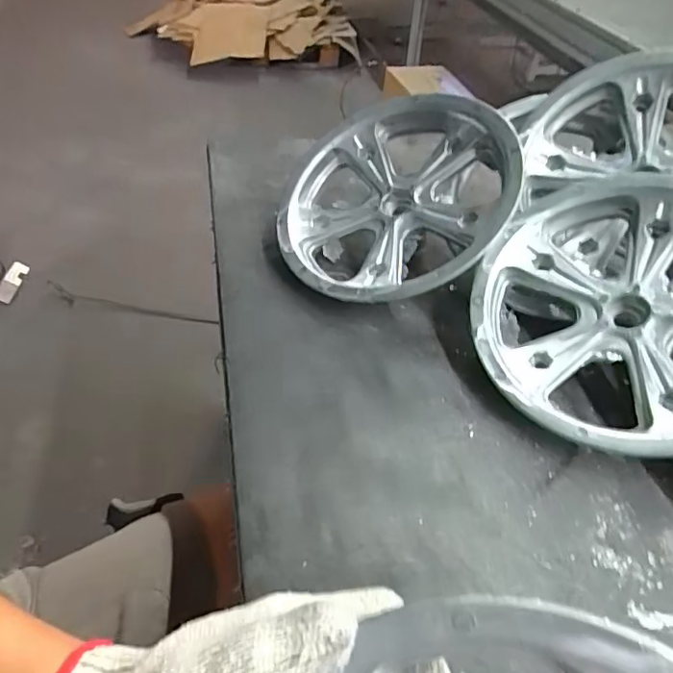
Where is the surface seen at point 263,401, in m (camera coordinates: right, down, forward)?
(-0.052, 0.046, 0.387)

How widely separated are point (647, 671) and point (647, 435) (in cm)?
20.7

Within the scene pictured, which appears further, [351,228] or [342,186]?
[342,186]

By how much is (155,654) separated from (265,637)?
52 millimetres

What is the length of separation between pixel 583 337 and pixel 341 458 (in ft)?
0.649

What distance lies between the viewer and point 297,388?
399 millimetres

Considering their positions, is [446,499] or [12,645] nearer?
[12,645]

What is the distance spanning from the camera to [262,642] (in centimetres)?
17.4

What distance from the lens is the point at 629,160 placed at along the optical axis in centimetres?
45.5

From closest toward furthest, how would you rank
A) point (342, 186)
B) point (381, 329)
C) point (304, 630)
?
point (304, 630), point (381, 329), point (342, 186)

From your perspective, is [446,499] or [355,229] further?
[355,229]

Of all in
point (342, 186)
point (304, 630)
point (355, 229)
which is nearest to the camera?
point (304, 630)

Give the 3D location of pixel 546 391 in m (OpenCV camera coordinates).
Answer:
(0.149, 0.039, 0.384)

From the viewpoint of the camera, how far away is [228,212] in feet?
1.820

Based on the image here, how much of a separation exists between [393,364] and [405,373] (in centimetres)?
1.2

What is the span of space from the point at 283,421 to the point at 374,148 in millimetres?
285

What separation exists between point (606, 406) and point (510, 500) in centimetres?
12.1

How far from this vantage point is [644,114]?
460mm

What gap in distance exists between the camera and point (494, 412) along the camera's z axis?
0.394 m

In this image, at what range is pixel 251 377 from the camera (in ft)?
1.331

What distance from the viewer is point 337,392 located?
0.398 meters

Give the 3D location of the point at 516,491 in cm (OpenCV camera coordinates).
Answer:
(11.6, 10.0, 34.9)

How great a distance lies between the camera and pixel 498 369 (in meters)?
0.390
